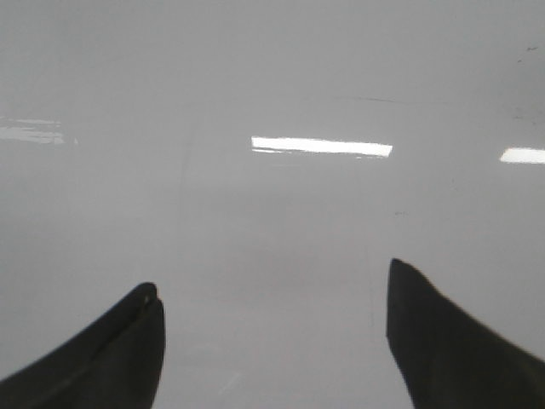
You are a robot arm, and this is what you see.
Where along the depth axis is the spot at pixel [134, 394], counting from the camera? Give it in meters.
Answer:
Roughly 0.094 meters.
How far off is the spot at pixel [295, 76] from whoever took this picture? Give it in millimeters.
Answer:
About 379 millimeters.
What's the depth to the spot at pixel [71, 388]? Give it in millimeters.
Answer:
Close to 68 millimeters.
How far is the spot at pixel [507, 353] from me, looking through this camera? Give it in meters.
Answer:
Its depth is about 0.075 meters.
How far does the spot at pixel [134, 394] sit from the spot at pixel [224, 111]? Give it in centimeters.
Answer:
Around 31.1 centimeters.
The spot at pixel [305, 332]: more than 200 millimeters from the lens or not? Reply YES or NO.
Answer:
YES.
